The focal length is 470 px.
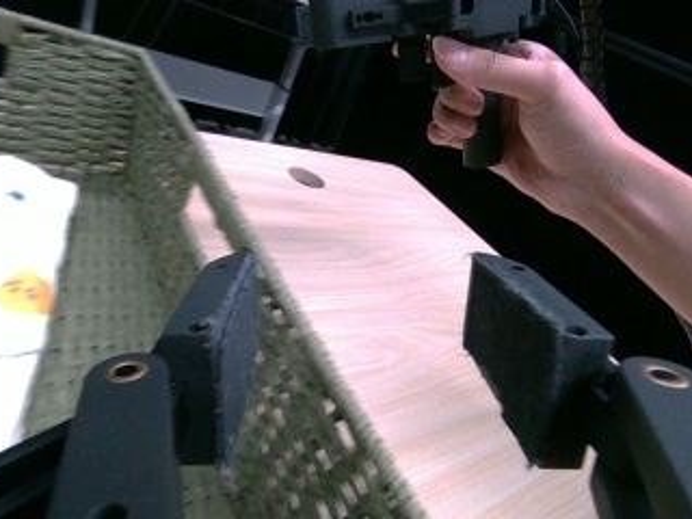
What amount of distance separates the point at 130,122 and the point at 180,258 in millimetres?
159

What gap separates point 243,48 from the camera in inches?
71.16

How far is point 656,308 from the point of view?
1229 mm

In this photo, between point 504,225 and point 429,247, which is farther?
point 504,225

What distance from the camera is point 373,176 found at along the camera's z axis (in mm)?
712

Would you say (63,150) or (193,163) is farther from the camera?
(63,150)

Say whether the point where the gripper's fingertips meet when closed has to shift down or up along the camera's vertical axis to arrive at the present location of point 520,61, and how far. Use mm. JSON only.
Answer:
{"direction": "up", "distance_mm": 112}

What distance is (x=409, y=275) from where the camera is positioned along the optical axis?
0.510 metres

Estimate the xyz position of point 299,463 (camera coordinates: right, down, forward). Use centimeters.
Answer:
(-1.8, 7.8, 17.8)

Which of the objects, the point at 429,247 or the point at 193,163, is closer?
the point at 193,163

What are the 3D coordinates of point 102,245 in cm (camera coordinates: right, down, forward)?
(-17.5, -1.0, 32.8)

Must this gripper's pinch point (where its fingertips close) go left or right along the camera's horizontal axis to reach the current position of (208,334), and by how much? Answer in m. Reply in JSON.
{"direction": "left", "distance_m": 0.025}

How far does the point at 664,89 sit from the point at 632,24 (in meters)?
0.207

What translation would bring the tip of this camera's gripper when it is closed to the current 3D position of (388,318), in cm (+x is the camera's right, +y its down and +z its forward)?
(3.4, 4.6, 31.3)

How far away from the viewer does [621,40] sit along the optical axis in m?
1.245

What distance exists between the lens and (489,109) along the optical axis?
29.9 centimetres

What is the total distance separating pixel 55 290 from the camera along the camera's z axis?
0.918 feet

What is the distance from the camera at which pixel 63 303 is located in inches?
10.84

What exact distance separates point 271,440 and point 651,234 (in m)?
0.230

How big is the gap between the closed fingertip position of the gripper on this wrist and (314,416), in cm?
7.5

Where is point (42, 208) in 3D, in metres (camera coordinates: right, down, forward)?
(-0.199, -0.033, 0.296)

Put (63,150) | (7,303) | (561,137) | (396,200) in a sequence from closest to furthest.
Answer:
(7,303) → (561,137) → (63,150) → (396,200)

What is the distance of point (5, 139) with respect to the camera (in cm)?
34.1

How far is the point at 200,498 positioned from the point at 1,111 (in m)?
0.308

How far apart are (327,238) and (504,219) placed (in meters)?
1.240

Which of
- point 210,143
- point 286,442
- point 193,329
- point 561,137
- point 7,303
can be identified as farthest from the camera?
point 210,143

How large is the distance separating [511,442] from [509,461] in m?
0.021
